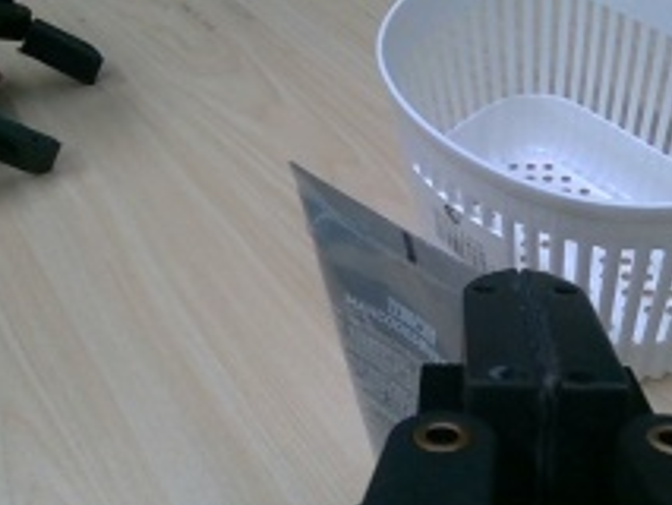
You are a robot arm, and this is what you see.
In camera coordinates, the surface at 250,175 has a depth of 0.37 m.
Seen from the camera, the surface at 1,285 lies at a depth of 0.35 m.
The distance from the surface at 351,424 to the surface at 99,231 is 0.18 m.
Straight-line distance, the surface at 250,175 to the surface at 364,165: 0.06 m.
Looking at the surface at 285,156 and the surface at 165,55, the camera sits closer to the surface at 285,156.
